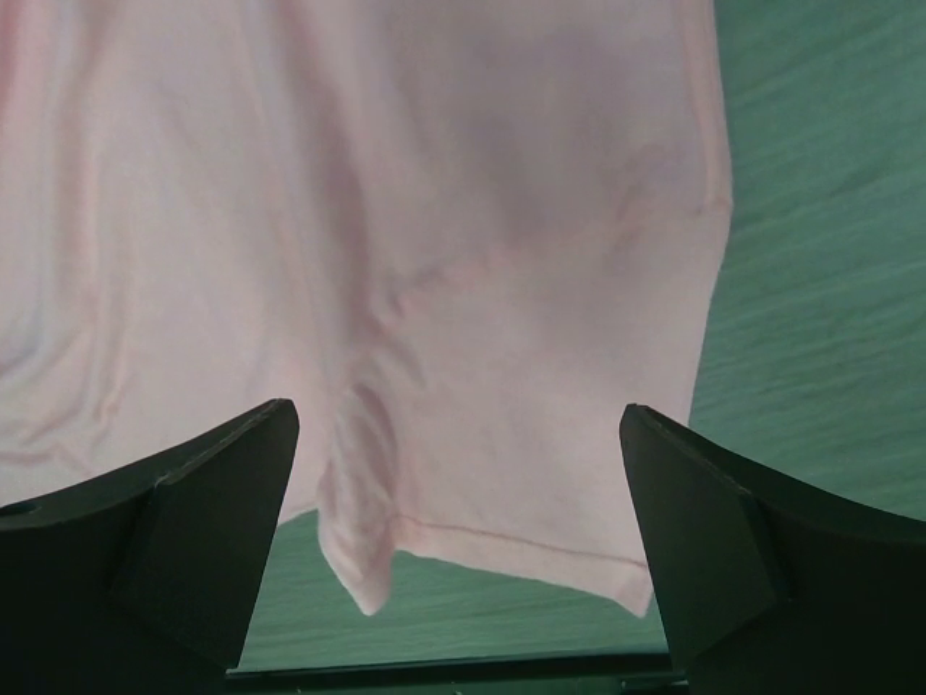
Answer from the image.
Must the jaws be moved left so they line up with the pink cloth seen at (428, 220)? Yes or no?
Yes
How far in the gripper's pointing direction does the pink cloth lie beyond the fingertips?
8.9 centimeters
